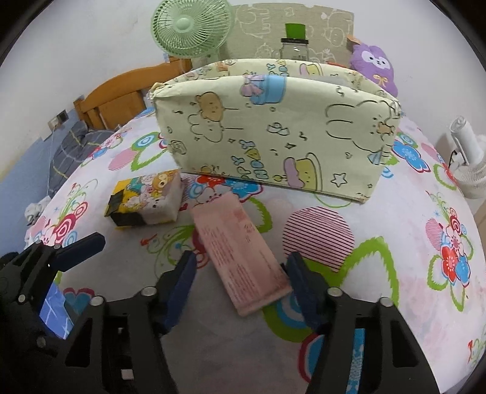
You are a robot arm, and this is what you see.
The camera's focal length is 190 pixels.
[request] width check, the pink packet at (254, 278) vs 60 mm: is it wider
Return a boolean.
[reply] false
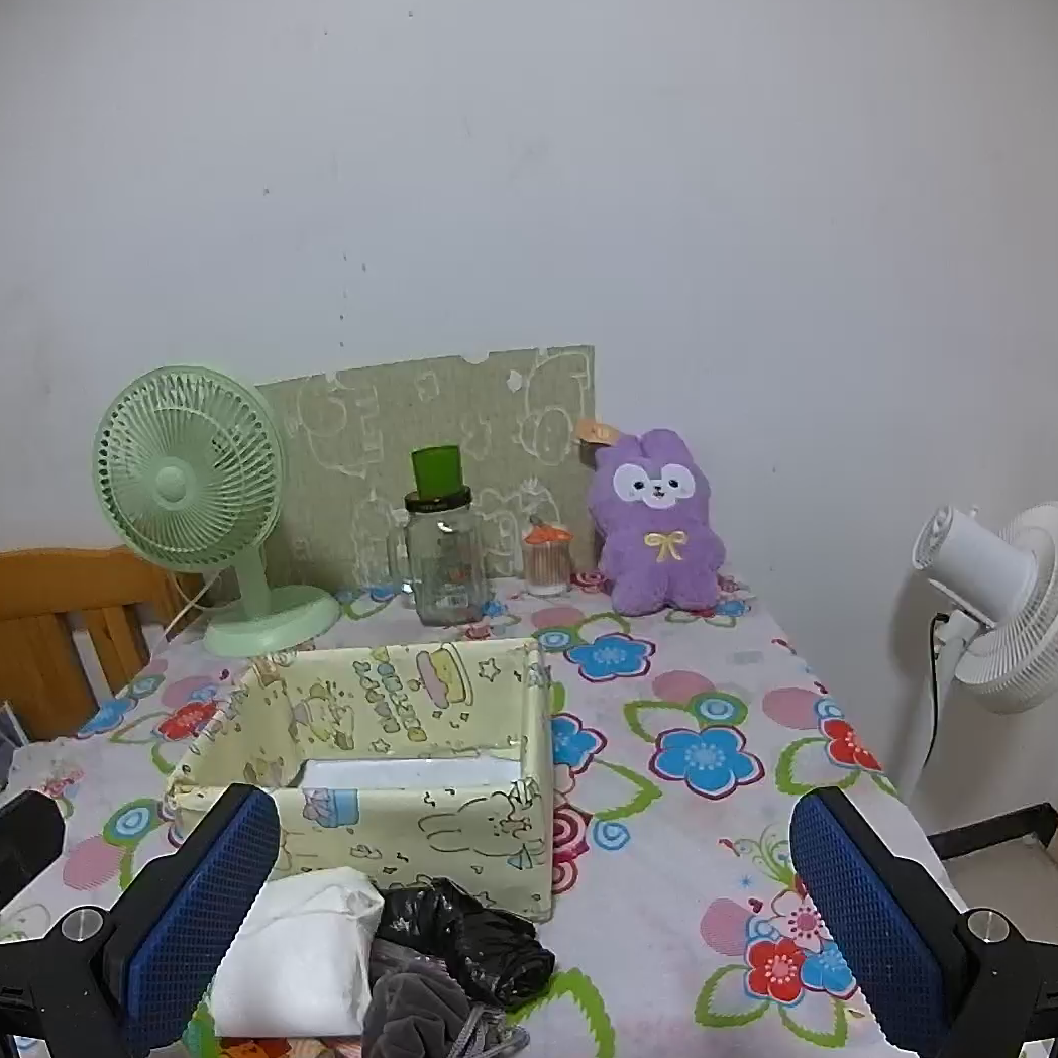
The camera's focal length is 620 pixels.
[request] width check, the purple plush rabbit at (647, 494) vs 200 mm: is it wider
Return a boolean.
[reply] false
